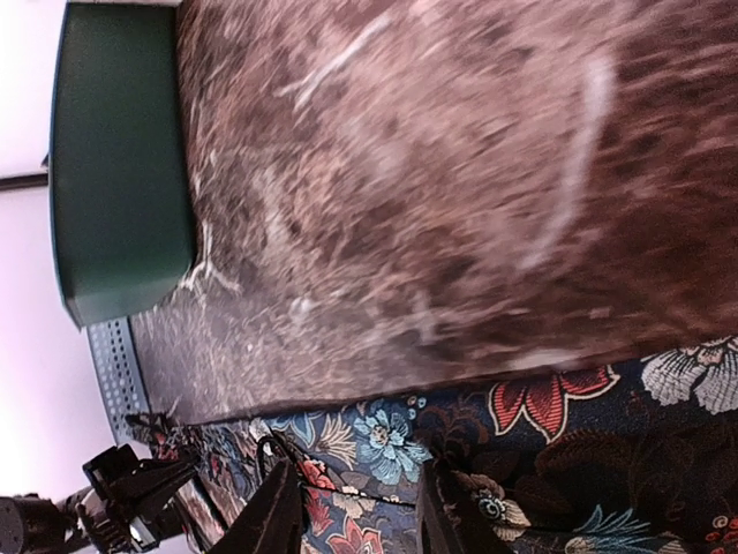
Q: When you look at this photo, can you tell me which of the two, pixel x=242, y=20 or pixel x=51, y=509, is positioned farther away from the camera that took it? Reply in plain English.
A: Comparing pixel x=51, y=509 and pixel x=242, y=20, the more distant object is pixel x=51, y=509.
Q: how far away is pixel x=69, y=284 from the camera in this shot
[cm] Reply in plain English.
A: The camera sees pixel x=69, y=284 at a depth of 16.7 cm.
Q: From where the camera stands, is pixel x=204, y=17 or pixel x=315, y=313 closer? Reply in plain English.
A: For pixel x=204, y=17 versus pixel x=315, y=313, closer to the camera is pixel x=315, y=313.
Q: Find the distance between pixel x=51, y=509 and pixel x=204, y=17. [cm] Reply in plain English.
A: distance from pixel x=51, y=509 to pixel x=204, y=17 is roughly 41.4 cm
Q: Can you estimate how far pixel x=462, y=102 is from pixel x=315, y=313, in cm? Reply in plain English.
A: The 3D distance between pixel x=315, y=313 and pixel x=462, y=102 comes to 8.1 cm.
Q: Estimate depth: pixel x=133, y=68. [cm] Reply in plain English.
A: Pixel x=133, y=68 has a depth from the camera of 20.0 cm.
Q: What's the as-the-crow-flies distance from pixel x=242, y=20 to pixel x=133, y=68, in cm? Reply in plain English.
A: As the crow flies, pixel x=242, y=20 to pixel x=133, y=68 is 10.8 cm.
